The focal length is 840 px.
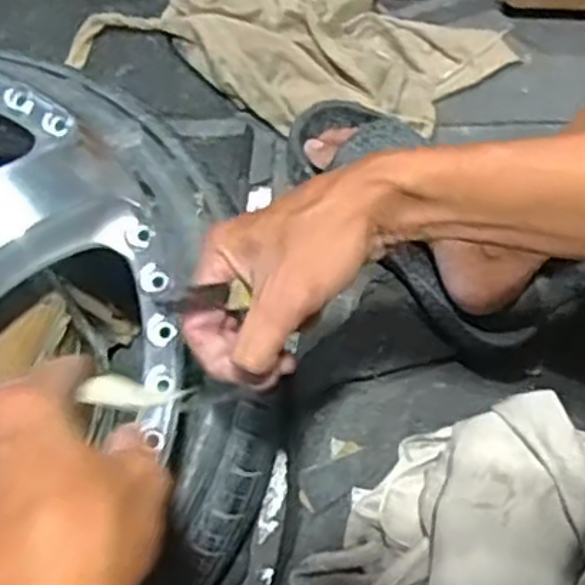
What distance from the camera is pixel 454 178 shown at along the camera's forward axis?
15.63 inches

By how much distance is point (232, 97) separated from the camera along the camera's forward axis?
82.5 cm

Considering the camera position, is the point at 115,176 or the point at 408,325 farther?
the point at 408,325

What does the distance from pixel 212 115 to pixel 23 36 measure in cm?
22.4

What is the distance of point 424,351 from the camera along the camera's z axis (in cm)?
74.2

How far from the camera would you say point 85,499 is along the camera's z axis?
0.267 m

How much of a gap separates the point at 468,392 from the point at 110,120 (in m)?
0.374

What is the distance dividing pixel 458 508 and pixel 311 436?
16.8cm

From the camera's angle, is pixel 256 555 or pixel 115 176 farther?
pixel 256 555

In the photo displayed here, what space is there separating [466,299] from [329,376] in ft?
0.453

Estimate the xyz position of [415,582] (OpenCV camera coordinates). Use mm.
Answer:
(95, 224, 637)

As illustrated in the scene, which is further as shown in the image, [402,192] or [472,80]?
[472,80]

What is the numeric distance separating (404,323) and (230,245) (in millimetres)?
346

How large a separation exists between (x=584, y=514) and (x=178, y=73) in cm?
56.2

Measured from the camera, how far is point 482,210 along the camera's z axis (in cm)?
40.2

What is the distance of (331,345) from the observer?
2.447 ft

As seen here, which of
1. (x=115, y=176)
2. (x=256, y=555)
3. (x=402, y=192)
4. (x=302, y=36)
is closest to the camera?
(x=402, y=192)

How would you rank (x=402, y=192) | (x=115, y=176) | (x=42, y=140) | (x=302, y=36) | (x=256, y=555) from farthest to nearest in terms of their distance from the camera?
(x=302, y=36)
(x=256, y=555)
(x=115, y=176)
(x=42, y=140)
(x=402, y=192)

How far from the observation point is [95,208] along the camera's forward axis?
535 mm

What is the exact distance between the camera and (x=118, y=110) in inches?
25.65

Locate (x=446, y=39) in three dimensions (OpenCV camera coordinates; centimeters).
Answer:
(15.3, -24.9, 83.5)

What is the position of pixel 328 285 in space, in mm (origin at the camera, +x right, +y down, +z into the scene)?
(18, -3, 409)

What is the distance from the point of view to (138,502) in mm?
287
